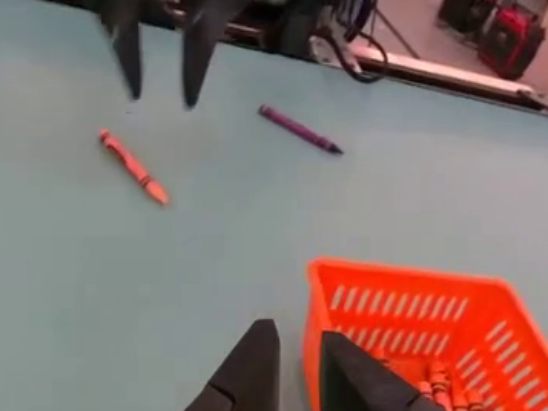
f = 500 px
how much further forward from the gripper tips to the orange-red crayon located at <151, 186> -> 9.2 in forward.
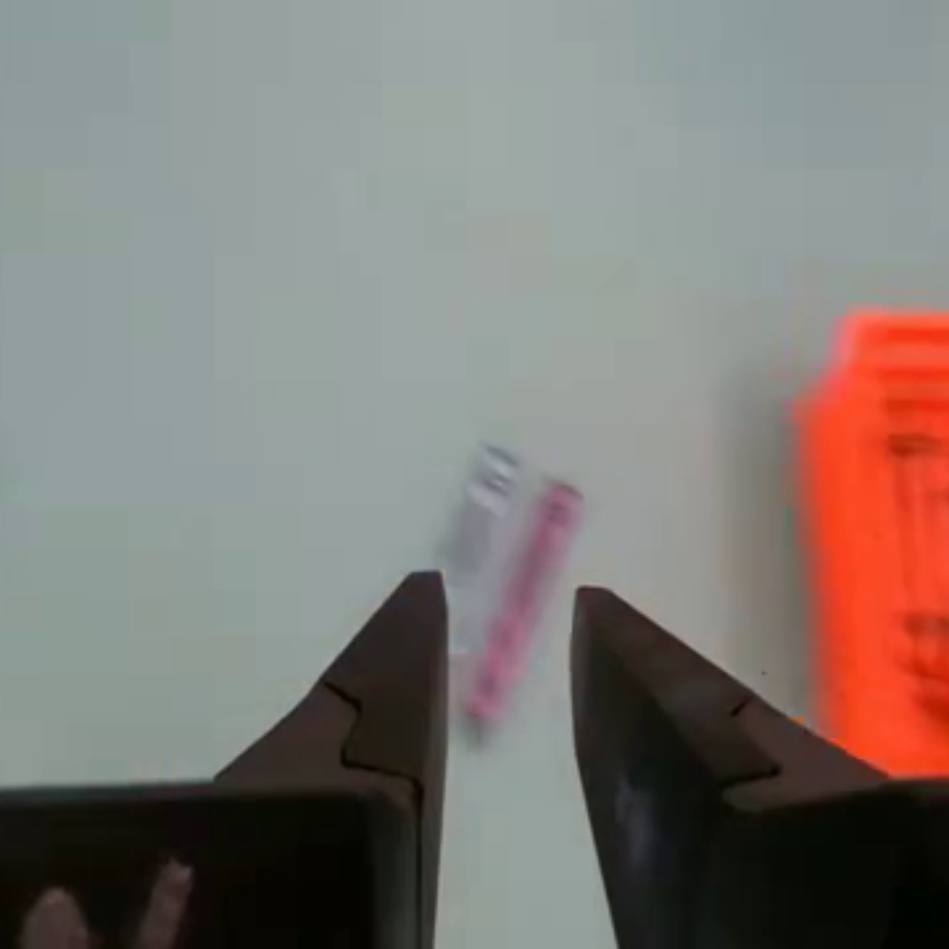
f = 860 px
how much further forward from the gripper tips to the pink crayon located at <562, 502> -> 6.6 in forward.
